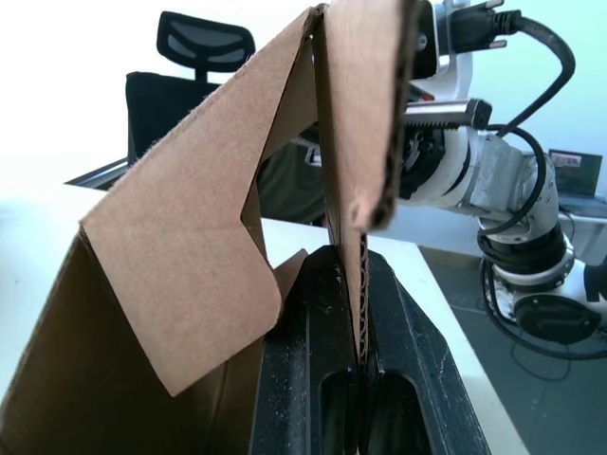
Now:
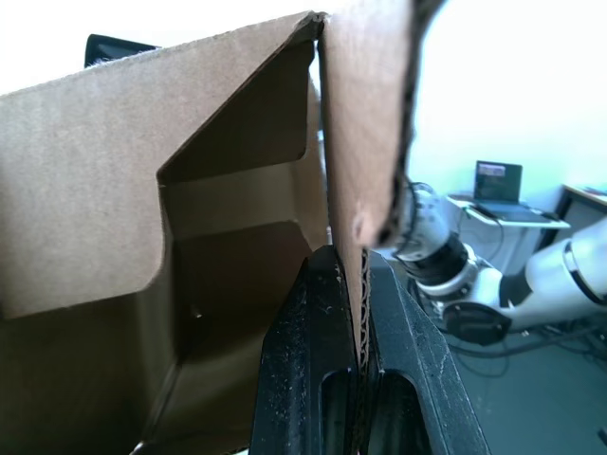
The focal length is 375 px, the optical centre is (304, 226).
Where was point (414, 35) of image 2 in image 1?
on the gripper
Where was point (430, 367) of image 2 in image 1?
on the gripper
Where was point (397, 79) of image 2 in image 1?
on the gripper
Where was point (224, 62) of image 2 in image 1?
moved
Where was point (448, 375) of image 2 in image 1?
on the gripper
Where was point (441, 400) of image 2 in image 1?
on the gripper
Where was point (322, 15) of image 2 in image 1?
on the gripper
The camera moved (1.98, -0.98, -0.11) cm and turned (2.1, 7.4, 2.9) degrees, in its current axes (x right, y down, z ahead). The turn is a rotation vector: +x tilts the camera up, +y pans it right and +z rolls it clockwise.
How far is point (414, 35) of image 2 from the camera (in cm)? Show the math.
In image 1: it moves with the camera, so can't triangulate
Estimated depth ≈ 4.2 cm
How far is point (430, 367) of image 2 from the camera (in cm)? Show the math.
In image 1: it moves with the camera, so can't triangulate
Estimated depth ≈ 6.2 cm
